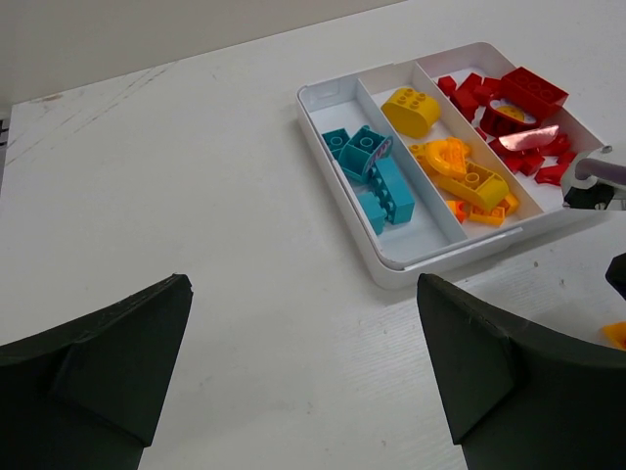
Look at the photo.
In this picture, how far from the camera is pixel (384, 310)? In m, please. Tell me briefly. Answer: Pixel (384, 310) sits 0.352 m from the camera.
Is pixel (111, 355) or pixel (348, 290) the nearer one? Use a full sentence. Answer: Looking at pixel (111, 355) and pixel (348, 290), the camera sits closer to pixel (111, 355).
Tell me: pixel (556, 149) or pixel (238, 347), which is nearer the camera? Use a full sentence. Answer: When pixel (556, 149) and pixel (238, 347) are compared by distance to the camera, the closer is pixel (238, 347).
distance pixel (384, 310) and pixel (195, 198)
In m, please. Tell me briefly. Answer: As the crow flies, pixel (384, 310) to pixel (195, 198) is 0.246 m.
